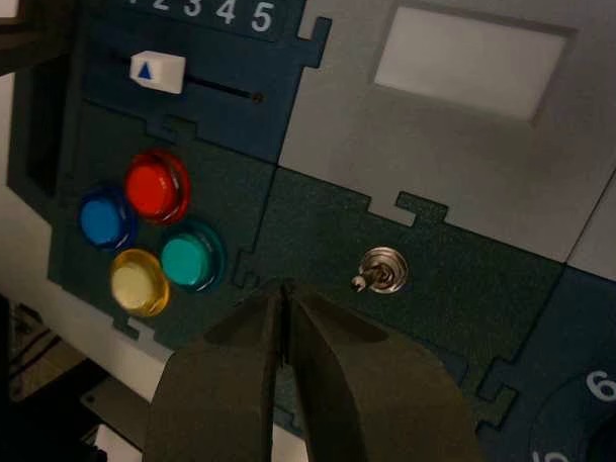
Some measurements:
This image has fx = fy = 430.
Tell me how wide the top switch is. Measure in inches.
0.5 inches
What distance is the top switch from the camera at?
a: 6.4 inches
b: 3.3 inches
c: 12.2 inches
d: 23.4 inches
a: 6.4 inches
